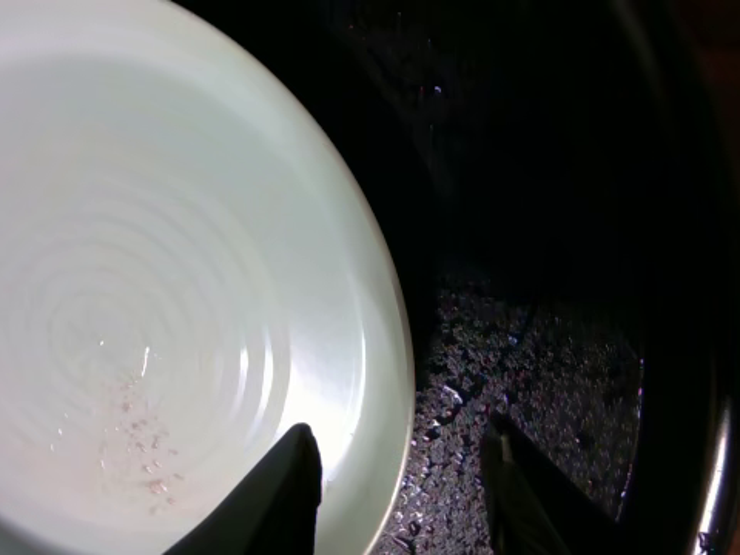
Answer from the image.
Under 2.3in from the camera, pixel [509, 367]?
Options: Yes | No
No
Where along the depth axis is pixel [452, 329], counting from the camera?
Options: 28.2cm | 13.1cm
13.1cm
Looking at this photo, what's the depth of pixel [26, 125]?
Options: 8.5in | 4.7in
4.7in
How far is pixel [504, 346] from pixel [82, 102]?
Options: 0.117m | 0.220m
0.117m
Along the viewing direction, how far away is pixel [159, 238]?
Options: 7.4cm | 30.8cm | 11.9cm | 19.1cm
11.9cm
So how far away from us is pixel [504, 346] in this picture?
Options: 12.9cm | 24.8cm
12.9cm
